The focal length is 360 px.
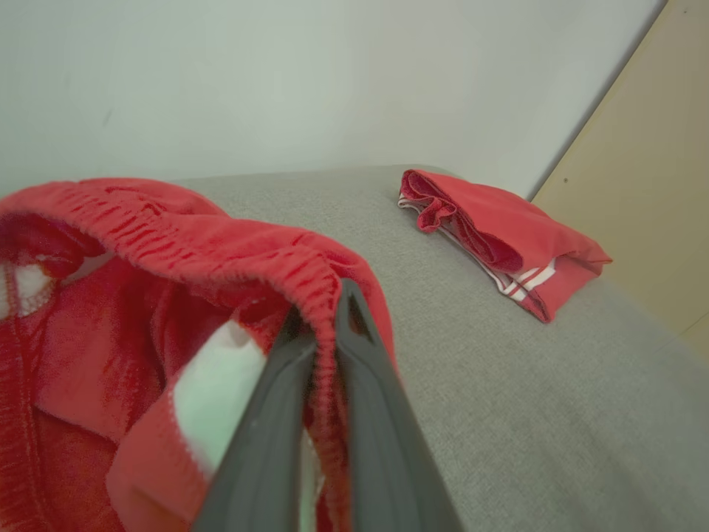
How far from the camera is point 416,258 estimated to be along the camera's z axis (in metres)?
0.356

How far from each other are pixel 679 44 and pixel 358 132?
0.807 meters

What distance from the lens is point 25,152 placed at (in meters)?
0.341

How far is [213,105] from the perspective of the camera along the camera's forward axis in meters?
0.443

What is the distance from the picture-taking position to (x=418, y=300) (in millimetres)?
302

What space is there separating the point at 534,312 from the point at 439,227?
0.121 metres

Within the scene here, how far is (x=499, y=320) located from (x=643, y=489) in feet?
0.497

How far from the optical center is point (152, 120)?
1.335ft

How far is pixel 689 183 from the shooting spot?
859mm

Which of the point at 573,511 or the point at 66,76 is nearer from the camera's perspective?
the point at 573,511

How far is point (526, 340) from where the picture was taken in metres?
0.323

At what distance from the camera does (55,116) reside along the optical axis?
342mm

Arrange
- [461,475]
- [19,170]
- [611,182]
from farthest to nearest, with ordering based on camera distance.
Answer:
1. [611,182]
2. [19,170]
3. [461,475]

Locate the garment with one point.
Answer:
(63, 354)

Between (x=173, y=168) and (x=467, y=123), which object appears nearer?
(x=173, y=168)

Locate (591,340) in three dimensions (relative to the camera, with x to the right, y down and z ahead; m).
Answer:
(0.229, 0.073, 0.363)

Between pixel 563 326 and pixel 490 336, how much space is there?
4.32 inches

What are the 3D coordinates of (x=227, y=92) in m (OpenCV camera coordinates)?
(-0.160, -0.218, 0.445)
